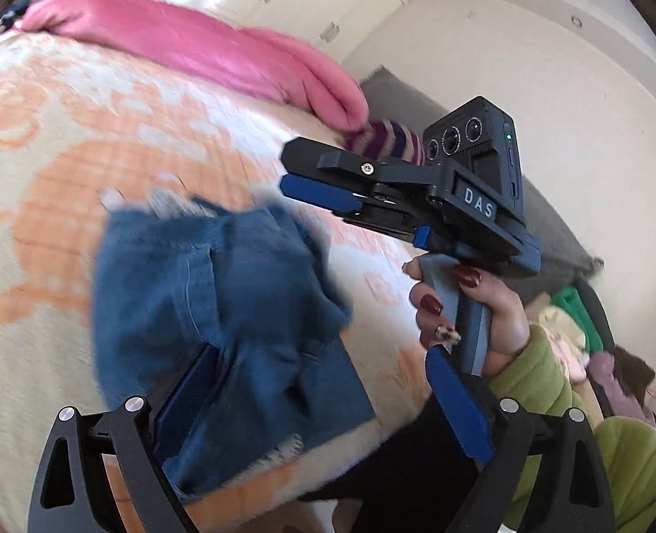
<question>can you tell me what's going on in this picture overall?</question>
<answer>a blue denim garment is lying on a bed with a cream and orange patterned cover, right by the open jaws of a gripper. someone in a green sleeve is holding a second black and blue gripper over the bed. there's a puffy pink roll at the back and a pile of clothes off to the right.</answer>
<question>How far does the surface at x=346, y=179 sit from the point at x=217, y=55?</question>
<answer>~32.4 inches</answer>
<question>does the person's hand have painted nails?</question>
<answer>yes, some of the nails are painted a dark red.</answer>
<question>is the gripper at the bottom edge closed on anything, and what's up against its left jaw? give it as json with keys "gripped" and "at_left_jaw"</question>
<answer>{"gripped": null, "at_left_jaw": "blue denim garment"}</answer>
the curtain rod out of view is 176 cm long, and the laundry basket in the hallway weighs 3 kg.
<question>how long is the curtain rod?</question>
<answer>the curtain rod is 176 cm long.</answer>
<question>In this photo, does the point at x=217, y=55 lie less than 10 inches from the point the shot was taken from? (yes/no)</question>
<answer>No</answer>
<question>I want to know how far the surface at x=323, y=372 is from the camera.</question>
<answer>~8.2 inches</answer>
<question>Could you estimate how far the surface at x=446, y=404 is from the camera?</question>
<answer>~3.4 inches</answer>
